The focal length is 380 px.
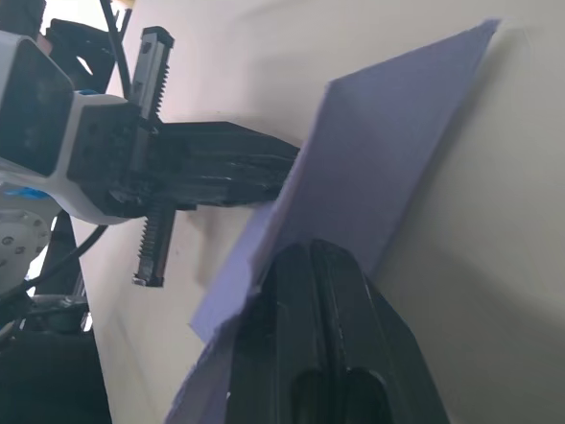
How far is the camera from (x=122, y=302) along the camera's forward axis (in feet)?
0.94

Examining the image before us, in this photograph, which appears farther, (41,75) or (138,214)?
(138,214)

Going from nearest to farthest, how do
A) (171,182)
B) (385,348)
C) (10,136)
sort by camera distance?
(385,348) → (10,136) → (171,182)

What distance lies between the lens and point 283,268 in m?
0.07

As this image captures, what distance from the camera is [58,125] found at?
134 millimetres

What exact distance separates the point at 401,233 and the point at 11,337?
1.096ft

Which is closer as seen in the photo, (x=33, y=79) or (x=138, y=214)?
(x=33, y=79)

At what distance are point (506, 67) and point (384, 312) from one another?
69 mm

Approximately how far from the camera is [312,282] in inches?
2.80

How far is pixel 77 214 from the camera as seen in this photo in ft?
0.54

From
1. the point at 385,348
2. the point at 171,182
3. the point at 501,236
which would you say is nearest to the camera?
the point at 385,348

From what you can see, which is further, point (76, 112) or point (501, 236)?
point (76, 112)

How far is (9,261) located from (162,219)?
0.459 ft

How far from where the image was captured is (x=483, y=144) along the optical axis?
93mm

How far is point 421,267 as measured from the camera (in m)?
0.10

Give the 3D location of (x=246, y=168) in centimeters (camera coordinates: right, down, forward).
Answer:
(-1.4, -1.7, 14.6)

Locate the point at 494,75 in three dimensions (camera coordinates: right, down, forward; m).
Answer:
(0.053, -0.034, 0.094)

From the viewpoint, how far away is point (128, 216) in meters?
0.18

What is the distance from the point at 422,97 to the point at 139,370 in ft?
0.74

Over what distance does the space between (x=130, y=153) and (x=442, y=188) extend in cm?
12.5

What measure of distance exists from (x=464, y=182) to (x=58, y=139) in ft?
0.45

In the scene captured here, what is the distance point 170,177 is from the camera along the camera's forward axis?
163mm

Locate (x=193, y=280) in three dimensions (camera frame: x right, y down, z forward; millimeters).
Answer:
(-47, 36, 198)
